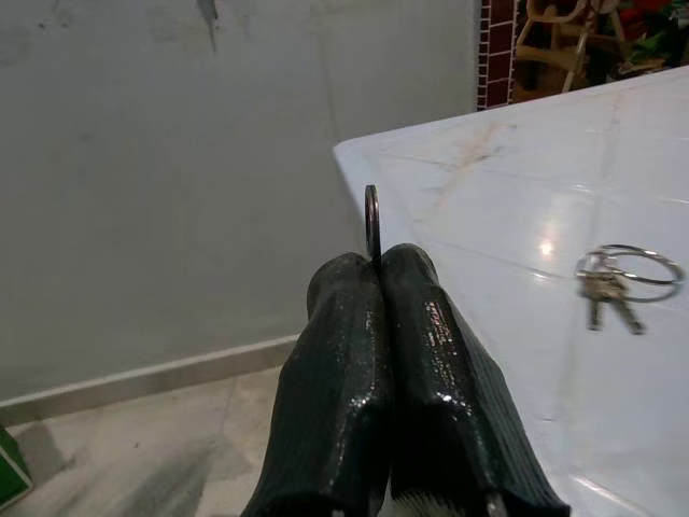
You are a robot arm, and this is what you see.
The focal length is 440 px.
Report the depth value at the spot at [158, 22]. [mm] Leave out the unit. 770
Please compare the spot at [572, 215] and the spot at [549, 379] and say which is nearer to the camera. spot at [549, 379]
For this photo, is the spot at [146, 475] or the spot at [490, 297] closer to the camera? spot at [490, 297]
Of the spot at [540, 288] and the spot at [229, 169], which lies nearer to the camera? spot at [540, 288]
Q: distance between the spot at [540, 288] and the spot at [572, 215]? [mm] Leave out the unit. 81
